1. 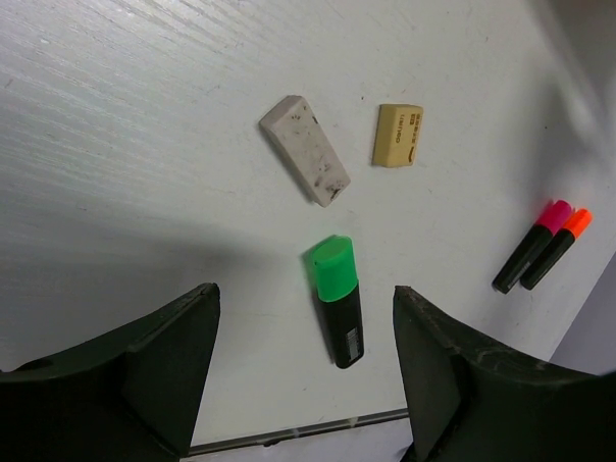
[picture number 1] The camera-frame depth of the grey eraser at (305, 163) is 18.6 centimetres.
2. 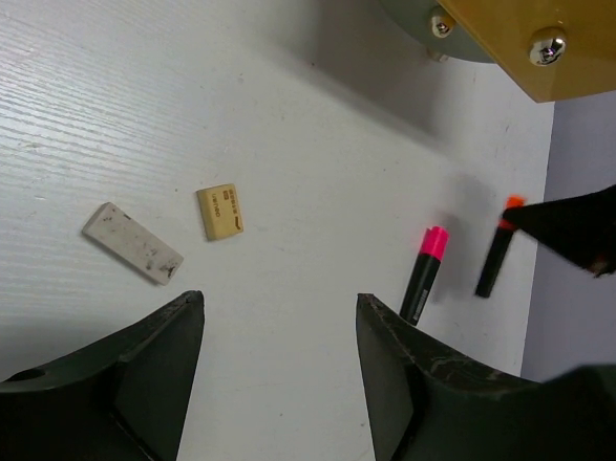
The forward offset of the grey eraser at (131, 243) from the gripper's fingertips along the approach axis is 6.6 centimetres.
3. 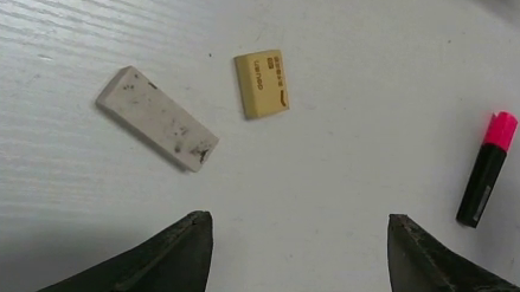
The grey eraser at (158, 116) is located 9.5 centimetres from the end effector's fingertips.
